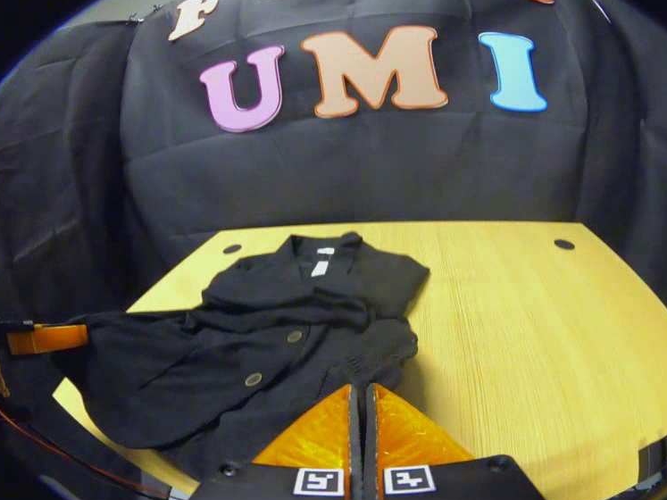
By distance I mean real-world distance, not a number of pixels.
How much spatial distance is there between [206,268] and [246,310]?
0.957 feet

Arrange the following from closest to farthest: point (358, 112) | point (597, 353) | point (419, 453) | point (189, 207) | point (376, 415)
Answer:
point (419, 453) → point (376, 415) → point (597, 353) → point (358, 112) → point (189, 207)

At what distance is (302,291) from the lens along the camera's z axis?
1.325 feet

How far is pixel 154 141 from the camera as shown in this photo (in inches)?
31.64

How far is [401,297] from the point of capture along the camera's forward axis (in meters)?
0.39

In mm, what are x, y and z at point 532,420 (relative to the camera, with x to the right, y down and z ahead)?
(195, 183, 191)

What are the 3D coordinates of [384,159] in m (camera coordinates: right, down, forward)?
(0.134, -0.285, 0.768)

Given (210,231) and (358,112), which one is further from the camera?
(210,231)

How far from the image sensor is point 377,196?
827mm

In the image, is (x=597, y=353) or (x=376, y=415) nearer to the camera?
(x=376, y=415)

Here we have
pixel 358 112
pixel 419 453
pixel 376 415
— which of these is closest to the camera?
pixel 419 453

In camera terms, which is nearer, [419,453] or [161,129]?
[419,453]

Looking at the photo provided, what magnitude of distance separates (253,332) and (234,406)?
0.14 metres

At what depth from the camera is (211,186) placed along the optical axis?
34.38 inches

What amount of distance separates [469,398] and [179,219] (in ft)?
3.37

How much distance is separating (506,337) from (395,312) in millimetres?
153

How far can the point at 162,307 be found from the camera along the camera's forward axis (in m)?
0.48

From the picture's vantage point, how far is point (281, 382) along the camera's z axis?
11.34 inches

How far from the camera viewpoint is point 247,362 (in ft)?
1.05

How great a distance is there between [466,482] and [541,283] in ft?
1.66

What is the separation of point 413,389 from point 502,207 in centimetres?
70.1

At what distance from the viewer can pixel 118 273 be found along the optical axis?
3.172ft

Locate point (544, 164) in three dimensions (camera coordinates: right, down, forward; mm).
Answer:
(580, -301, 650)
